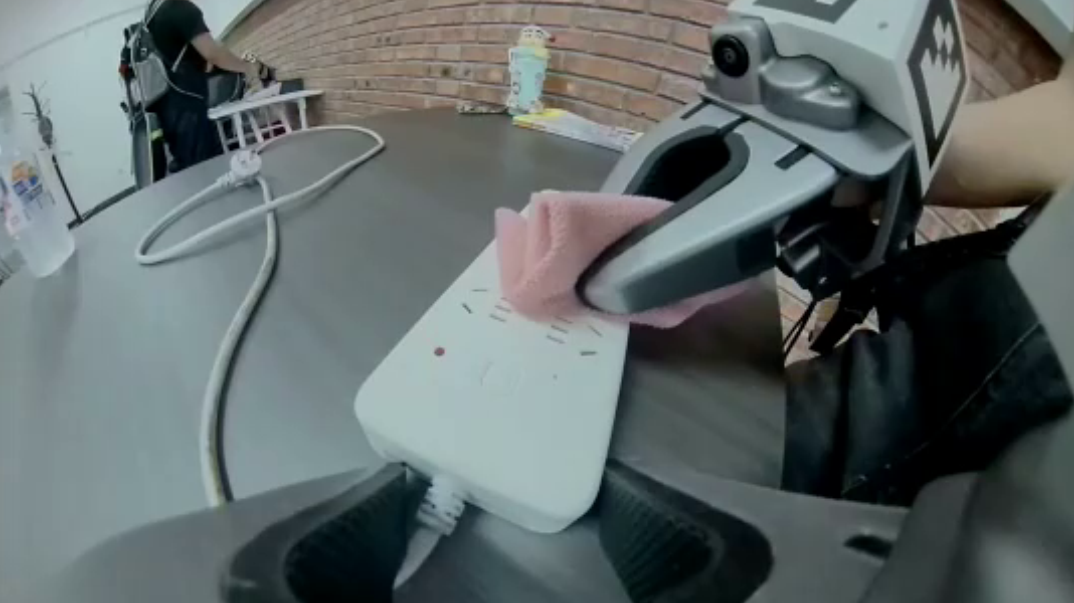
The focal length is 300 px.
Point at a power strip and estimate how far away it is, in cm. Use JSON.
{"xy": [495, 403], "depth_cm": 9.8}
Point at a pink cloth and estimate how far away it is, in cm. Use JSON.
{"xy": [550, 244], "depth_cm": 10.4}
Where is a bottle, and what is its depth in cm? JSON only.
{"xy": [527, 59], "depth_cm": 58.3}
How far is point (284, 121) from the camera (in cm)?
136.8
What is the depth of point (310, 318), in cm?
15.4
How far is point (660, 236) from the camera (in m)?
0.102
